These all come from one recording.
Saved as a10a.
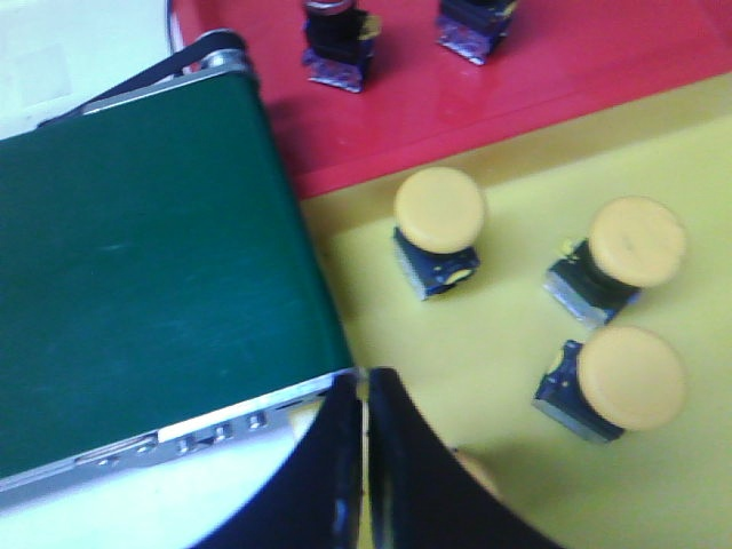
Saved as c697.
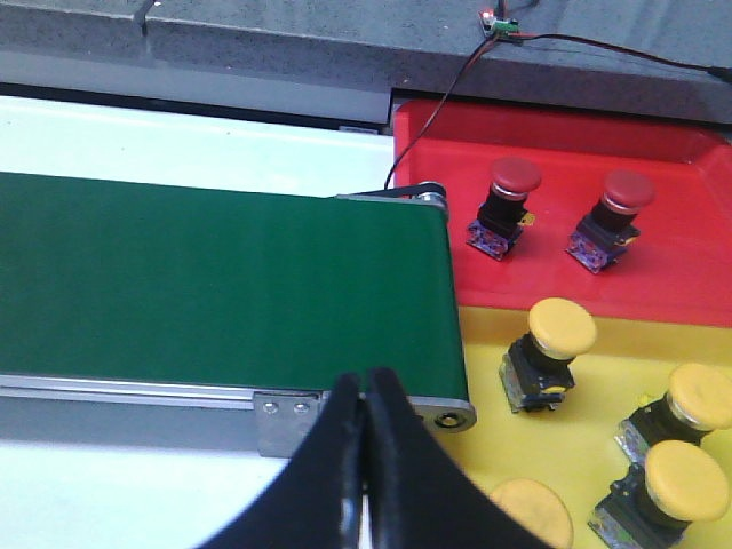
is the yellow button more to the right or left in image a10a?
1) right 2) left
1)
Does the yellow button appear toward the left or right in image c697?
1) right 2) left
1)
